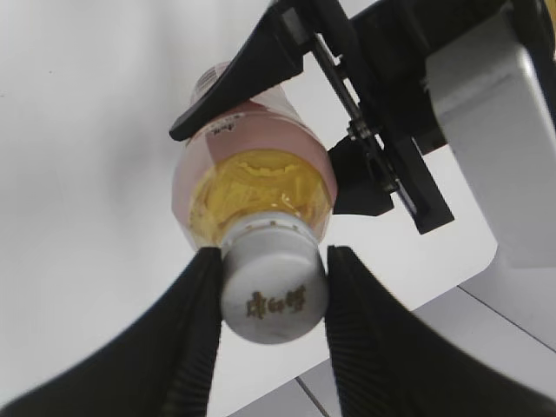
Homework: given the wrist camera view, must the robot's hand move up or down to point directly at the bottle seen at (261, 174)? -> Up
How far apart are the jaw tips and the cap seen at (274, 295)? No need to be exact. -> 2 centimetres
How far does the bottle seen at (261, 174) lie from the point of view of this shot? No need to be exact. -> 13 centimetres
